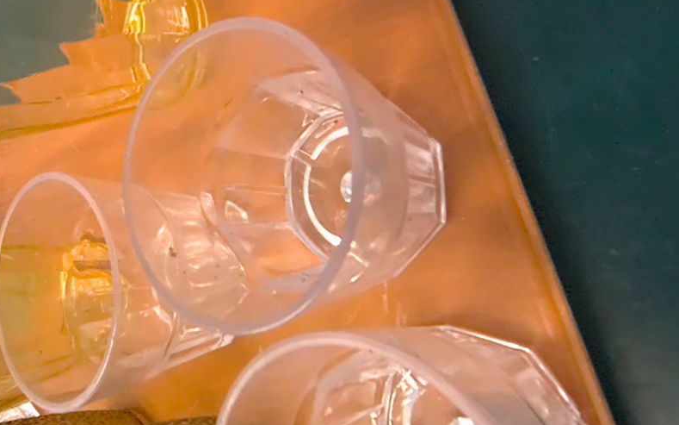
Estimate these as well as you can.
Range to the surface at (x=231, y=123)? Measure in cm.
Looks like 21.1 cm.
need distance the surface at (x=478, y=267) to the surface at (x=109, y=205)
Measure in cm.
It comes to 12.9 cm.
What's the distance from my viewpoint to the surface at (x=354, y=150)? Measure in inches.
Maybe 5.8 in.
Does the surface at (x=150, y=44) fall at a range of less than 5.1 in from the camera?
no
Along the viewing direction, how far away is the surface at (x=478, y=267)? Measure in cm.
About 22.7 cm from the camera.
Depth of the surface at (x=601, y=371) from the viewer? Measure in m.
That's 0.214 m.
